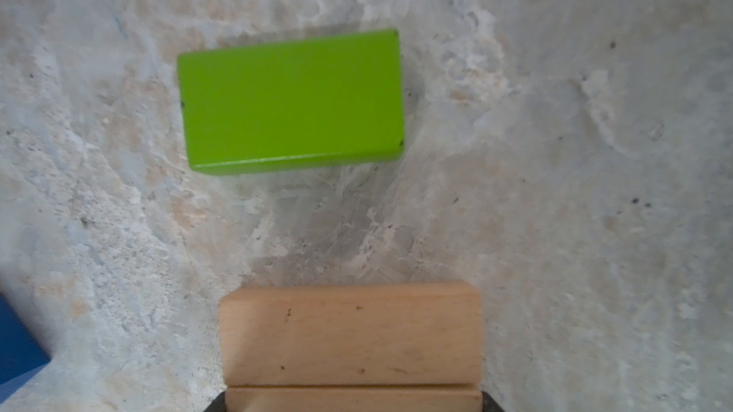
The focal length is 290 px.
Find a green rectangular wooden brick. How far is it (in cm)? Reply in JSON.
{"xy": [297, 104], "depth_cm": 7.8}
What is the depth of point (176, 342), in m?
0.102
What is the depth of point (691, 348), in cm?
9.2
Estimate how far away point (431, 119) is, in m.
0.091
